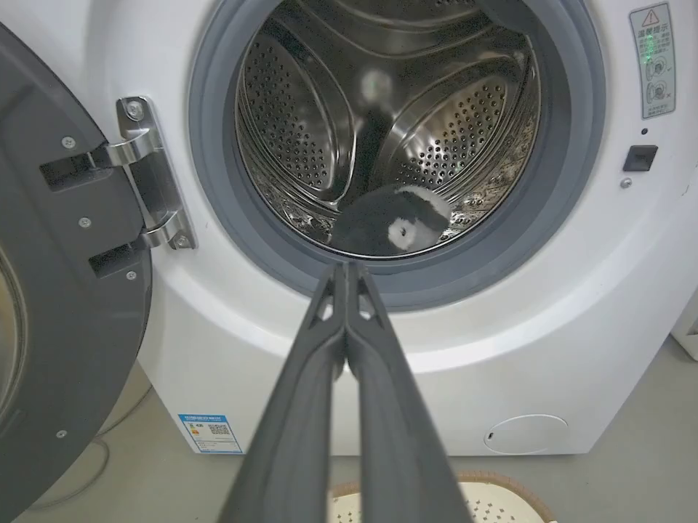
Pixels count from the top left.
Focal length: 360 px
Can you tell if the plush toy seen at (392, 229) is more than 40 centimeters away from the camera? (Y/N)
Y

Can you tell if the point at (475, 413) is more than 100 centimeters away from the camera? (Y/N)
N

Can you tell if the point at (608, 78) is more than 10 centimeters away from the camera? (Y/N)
Y

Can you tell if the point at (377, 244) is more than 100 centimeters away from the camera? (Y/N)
N

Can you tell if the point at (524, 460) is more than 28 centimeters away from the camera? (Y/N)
Y

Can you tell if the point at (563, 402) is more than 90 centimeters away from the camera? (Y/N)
N

